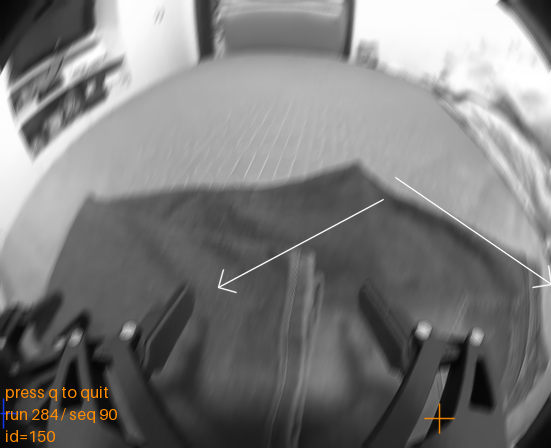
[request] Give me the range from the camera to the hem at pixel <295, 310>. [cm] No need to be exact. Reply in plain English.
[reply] Approximately 15 centimeters.
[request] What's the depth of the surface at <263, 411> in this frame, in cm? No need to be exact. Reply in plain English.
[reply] 11 centimeters, roughly.
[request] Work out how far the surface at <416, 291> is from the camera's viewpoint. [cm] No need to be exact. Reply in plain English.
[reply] Maybe 15 centimeters.
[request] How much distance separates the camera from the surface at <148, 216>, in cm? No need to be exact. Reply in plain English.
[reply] 21 centimeters.
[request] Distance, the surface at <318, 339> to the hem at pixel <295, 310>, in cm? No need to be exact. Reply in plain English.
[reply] That's roughly 3 centimeters.
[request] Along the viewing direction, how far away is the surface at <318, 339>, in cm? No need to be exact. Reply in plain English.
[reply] Close to 14 centimeters.
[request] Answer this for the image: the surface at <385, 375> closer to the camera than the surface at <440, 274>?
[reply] yes
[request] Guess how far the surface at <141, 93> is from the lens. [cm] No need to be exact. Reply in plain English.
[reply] I'd estimate 59 centimeters.
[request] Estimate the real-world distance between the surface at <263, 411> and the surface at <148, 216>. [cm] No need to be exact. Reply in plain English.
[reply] Looks like 22 centimeters.
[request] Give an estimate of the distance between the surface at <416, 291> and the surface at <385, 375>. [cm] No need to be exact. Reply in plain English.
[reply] Roughly 8 centimeters.
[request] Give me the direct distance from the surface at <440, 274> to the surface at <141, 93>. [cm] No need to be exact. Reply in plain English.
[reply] That's roughly 101 centimeters.
